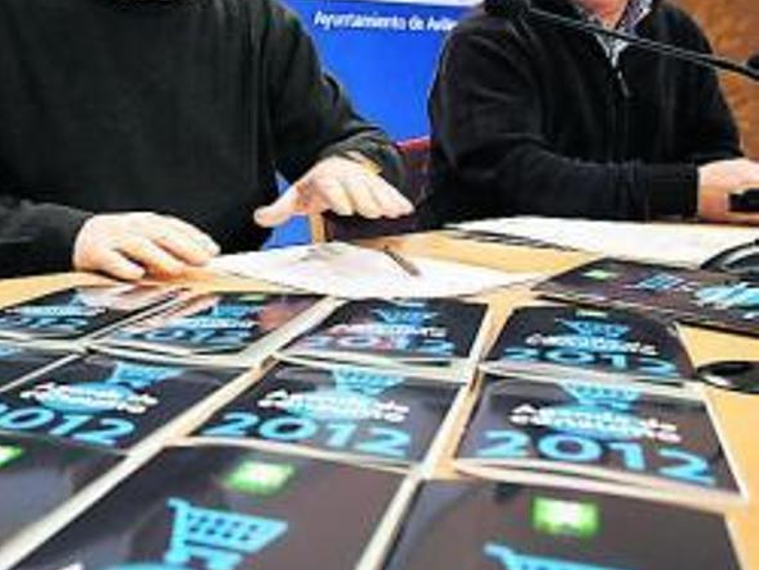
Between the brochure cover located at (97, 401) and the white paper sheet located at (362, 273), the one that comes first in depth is the brochure cover.
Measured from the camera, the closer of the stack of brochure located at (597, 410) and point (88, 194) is the stack of brochure located at (597, 410).
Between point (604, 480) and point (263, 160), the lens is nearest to point (604, 480).
